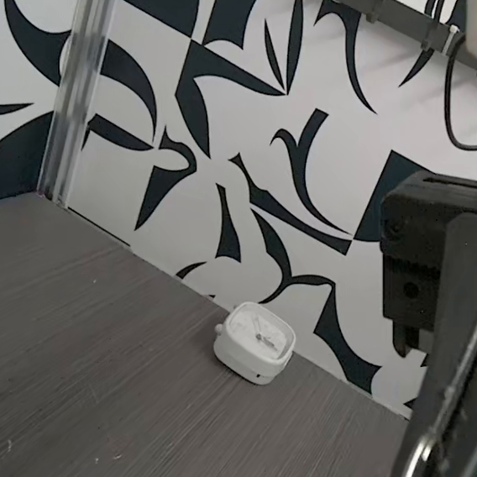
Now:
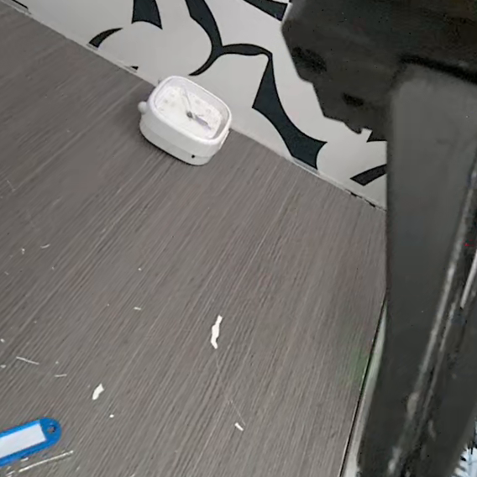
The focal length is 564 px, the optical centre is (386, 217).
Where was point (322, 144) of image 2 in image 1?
[376, 369]
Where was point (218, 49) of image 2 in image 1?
[288, 279]
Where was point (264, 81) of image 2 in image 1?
[327, 308]
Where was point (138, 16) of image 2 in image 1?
[221, 251]
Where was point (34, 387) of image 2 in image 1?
out of view
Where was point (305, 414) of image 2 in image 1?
out of view
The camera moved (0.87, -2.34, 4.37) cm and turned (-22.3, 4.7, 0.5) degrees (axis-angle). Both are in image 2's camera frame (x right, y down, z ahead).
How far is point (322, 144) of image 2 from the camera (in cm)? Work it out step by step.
Match in image 1: (376, 369)
Lens distortion: small, but non-square pixels can throw off triangulation
Estimated depth: about 81.1 cm
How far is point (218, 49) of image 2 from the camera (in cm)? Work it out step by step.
Match in image 1: (288, 279)
Lens distortion: small, but non-square pixels can throw off triangulation
Estimated depth: about 76.0 cm
